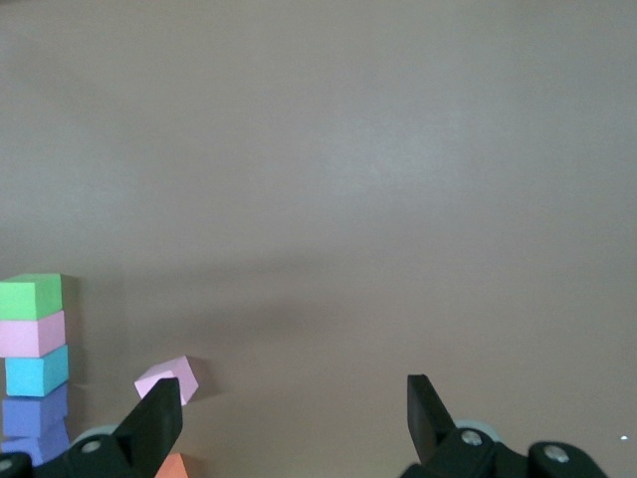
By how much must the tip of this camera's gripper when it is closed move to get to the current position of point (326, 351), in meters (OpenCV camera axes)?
(0.021, 0.125, 0.479)

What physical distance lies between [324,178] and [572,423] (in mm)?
586

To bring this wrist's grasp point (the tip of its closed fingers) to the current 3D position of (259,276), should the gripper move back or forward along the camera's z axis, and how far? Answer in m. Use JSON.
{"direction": "forward", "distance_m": 0.468}

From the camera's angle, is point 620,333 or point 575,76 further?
point 620,333

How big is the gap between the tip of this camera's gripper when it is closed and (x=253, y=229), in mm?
477

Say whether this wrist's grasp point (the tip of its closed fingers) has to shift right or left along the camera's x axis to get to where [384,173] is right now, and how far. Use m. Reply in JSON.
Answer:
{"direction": "right", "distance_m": 0.111}

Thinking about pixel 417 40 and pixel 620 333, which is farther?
pixel 620 333

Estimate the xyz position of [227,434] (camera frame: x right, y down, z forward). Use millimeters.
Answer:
(-163, 337, 665)

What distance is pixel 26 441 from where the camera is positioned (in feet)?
1.96

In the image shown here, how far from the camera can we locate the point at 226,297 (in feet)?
2.09

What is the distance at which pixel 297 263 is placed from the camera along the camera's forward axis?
628 mm

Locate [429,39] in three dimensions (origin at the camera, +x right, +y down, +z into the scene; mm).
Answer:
(165, -307, 583)

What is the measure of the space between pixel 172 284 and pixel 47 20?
1.491ft

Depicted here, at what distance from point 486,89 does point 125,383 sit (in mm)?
764

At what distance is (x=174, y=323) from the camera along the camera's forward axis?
0.64m

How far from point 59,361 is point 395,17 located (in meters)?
0.77

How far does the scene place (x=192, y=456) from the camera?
67.1 cm

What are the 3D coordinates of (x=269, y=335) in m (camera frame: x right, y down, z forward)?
(-0.086, 0.158, 0.643)

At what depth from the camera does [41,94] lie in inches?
23.91

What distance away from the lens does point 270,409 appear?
65.7 centimetres

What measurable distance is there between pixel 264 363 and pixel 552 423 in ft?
1.64

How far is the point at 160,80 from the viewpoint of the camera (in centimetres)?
60.1

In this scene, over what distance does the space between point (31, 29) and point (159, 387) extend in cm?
71.7

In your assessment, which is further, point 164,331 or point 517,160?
point 164,331

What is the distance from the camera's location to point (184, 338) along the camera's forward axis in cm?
64.7
